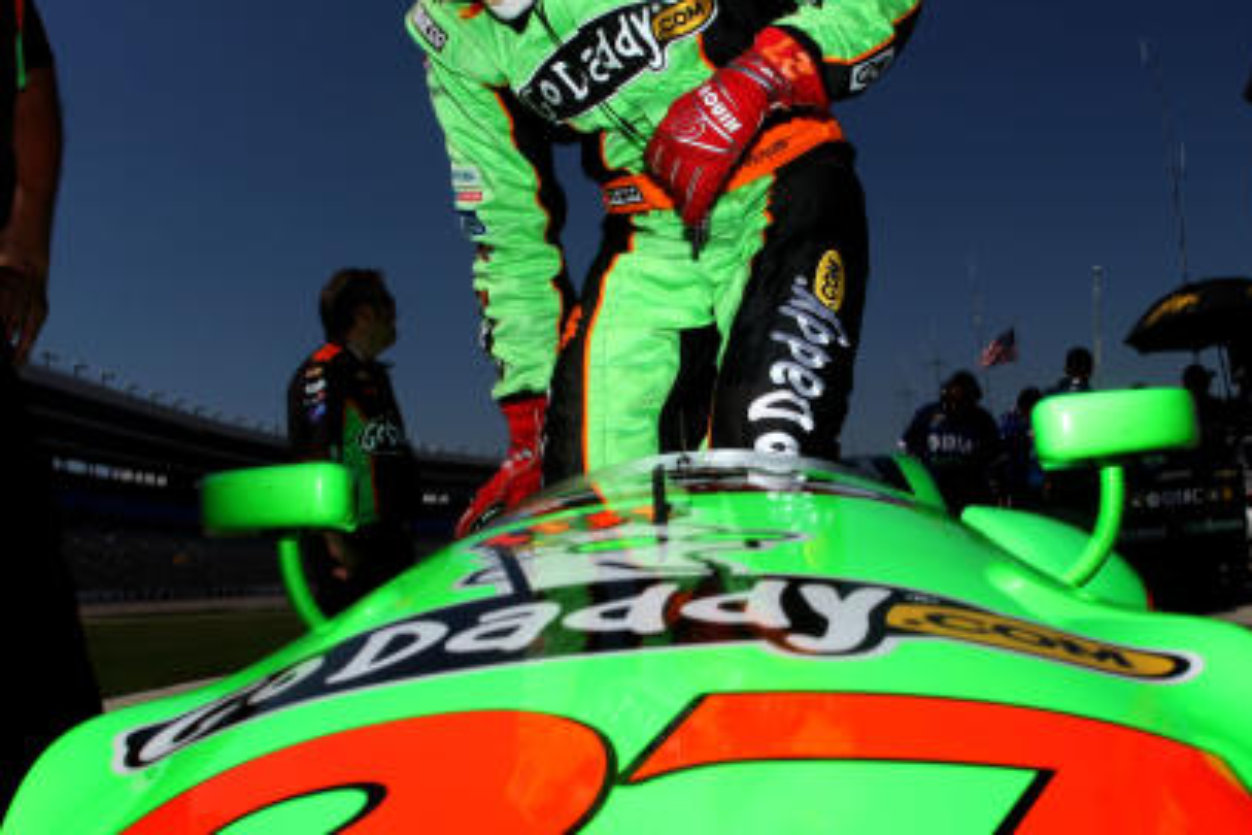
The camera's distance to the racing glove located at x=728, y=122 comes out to 1.665 m.
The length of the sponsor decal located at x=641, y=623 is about 0.491 m.
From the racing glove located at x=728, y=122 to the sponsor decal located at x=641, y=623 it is 1.027 m.
